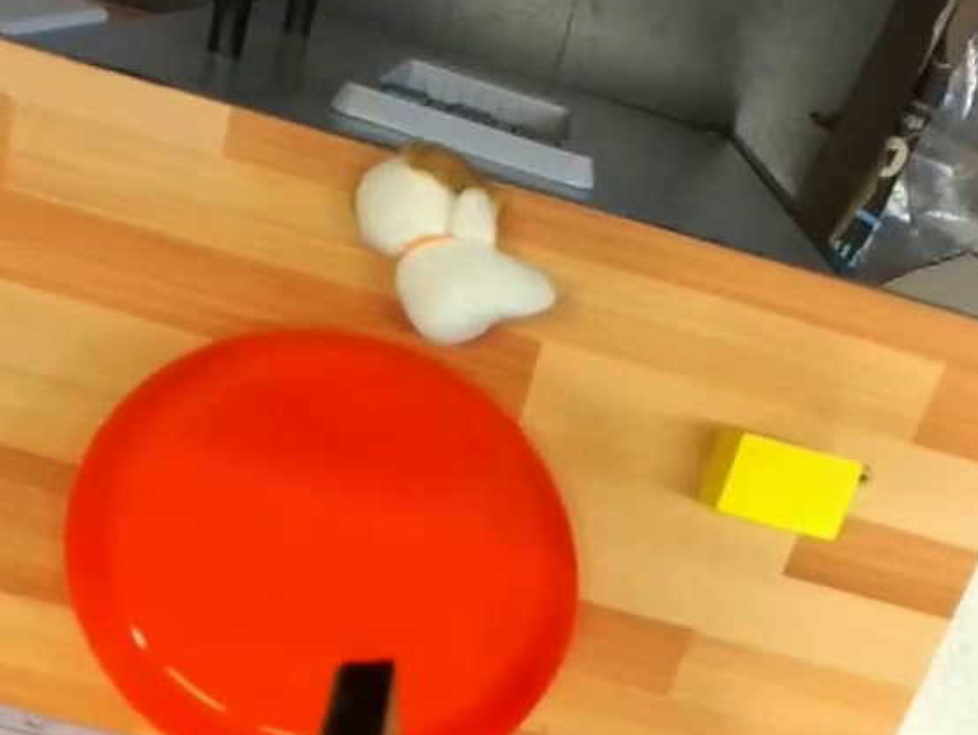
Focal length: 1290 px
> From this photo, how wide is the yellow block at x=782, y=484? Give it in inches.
The width of the yellow block at x=782, y=484 is 1.2 in.
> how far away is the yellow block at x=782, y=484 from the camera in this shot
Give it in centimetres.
The range from the camera to the yellow block at x=782, y=484 is 43.8 cm.
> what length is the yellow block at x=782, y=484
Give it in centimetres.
The actual length of the yellow block at x=782, y=484 is close to 5.1 cm.
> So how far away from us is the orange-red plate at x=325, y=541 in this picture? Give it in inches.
The range from the camera to the orange-red plate at x=325, y=541 is 18.8 in.
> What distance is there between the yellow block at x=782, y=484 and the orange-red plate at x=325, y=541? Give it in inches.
The orange-red plate at x=325, y=541 lies at a distance from the yellow block at x=782, y=484 of about 6.6 in.
